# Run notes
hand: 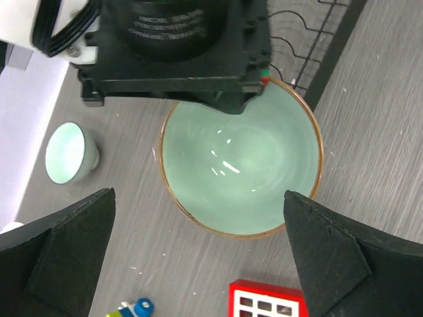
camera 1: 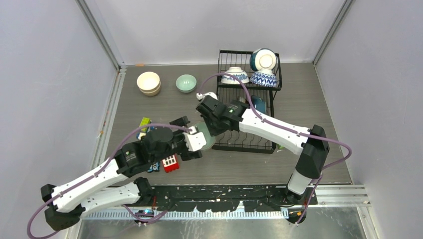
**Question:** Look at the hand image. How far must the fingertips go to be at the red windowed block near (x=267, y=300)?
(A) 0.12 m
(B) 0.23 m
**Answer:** (B)

